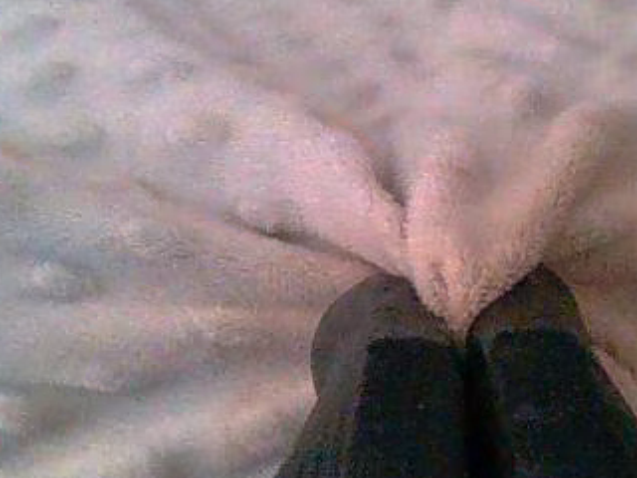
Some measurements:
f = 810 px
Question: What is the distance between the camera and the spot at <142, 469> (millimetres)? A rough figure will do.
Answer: 111

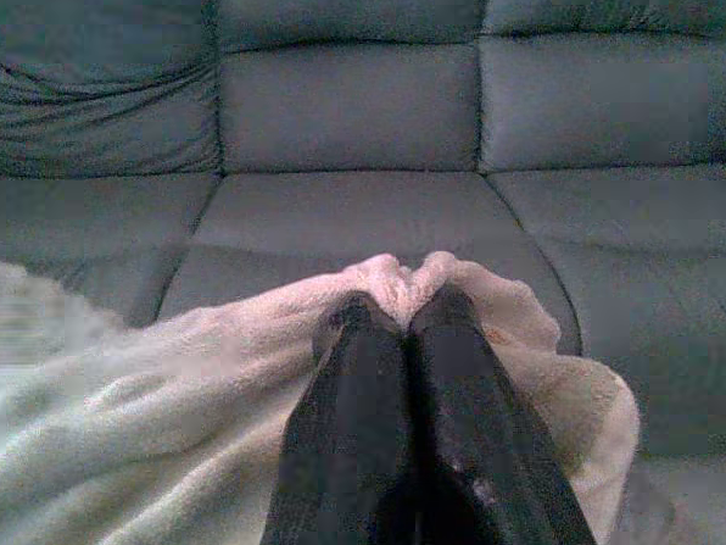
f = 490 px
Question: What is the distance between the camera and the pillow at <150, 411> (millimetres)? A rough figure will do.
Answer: 104

